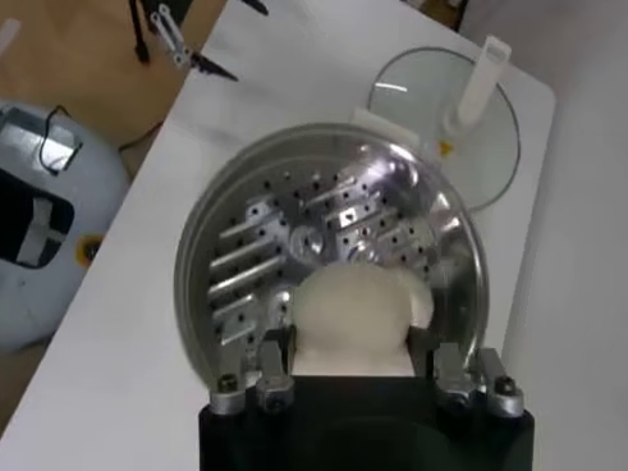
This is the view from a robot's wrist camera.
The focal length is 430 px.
**What's the depth to the point at (4, 49)? Give it in centimeters.**
about 130.2 cm

**Does the point at (333, 30) sit beyond the 100 cm mark from the camera? (yes/no)**
no

**Compute the norm of the vector from the point at (333, 30) to the point at (4, 49). Give it in centimeters.**
about 115.3 cm

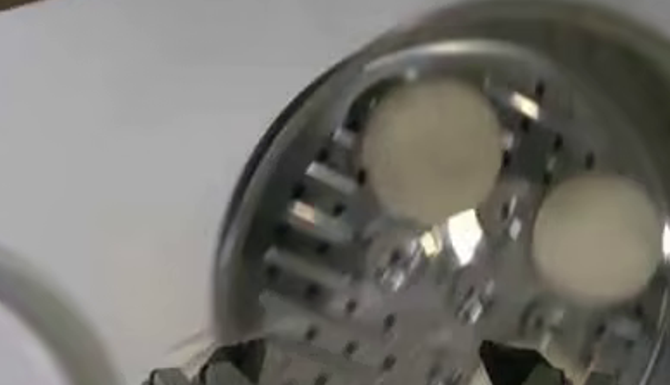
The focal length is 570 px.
**What's the depth to the point at (406, 152)? Give it in centimeters.**
about 28.5 cm

**Does the point at (669, 45) sit beyond the 50 cm mark from the camera? (yes/no)**
no

**Compute the norm of the vector from the point at (406, 152) to the point at (389, 140). Give it in centimeters.**
about 1.1 cm

